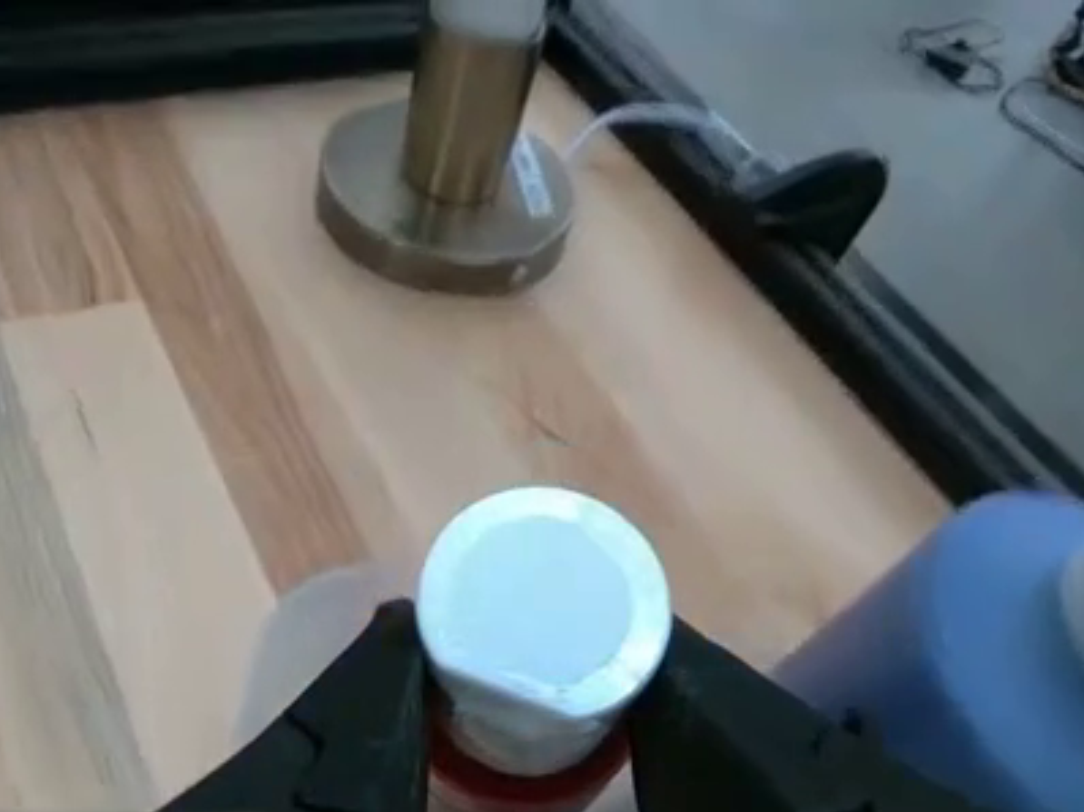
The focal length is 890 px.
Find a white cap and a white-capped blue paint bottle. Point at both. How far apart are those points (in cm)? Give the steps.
White cap: pixel (540, 589), depth ≈ 9.2 cm
White-capped blue paint bottle: pixel (1074, 658), depth ≈ 9.3 cm
Gap across the image ≈ 5.7 cm
Depth gap = 9.3 - 9.2 = 0.1 cm
Total distance = sqrt(gap across the image^2 + depth gap^2) = sqrt(5.7^2 + 0.1^2) = 5.7 cm
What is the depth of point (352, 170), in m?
0.321
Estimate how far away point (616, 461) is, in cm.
28.7
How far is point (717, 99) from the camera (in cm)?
220.5
